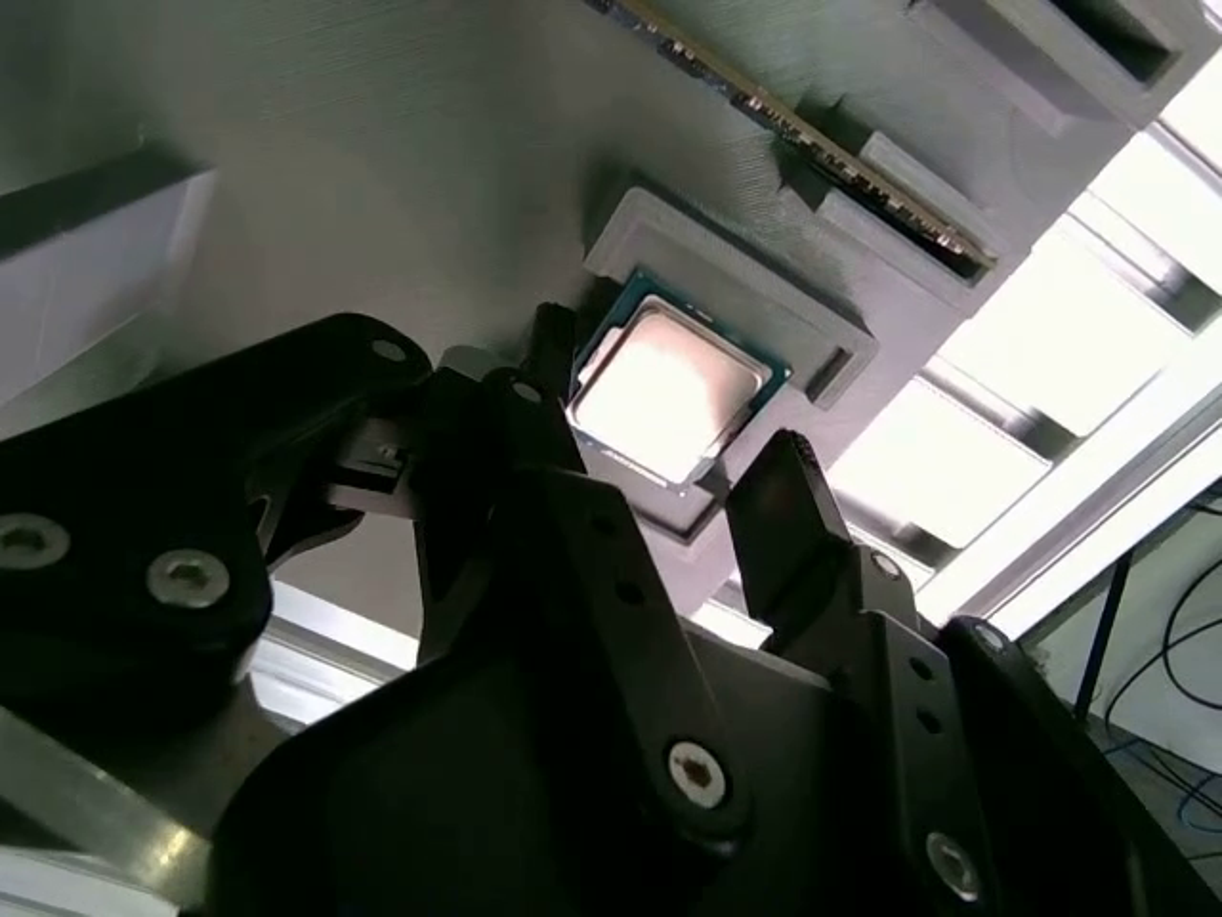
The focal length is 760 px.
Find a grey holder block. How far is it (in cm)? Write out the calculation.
Position in the image: (652, 237)
Edge pixels: (605, 221), (858, 371)
Span in pixels = √((858 - 605)² + (371 - 221)²) = 294 px
Physical span ≈ 5.7 cm
Distance from the camera = focal length × physical span / span in pixels = 760 × 5.7 / 294 = 14.7 cm
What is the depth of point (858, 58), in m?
0.13
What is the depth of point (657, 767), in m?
0.06
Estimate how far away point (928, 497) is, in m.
0.19
